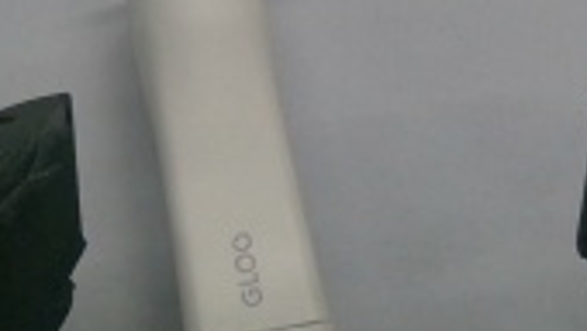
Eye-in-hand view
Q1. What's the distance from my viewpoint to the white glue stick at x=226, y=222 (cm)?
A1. The depth of the white glue stick at x=226, y=222 is 10.6 cm.

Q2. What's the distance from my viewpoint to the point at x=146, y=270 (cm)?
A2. The depth of the point at x=146, y=270 is 12.3 cm.

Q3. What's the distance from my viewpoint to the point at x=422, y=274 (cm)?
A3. The depth of the point at x=422, y=274 is 12.7 cm.

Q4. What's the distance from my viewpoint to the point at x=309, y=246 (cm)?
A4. The depth of the point at x=309, y=246 is 10.7 cm.

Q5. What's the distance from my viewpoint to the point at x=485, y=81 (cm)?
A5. The depth of the point at x=485, y=81 is 14.7 cm.

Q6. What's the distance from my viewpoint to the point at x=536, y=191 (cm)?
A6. The depth of the point at x=536, y=191 is 13.6 cm.

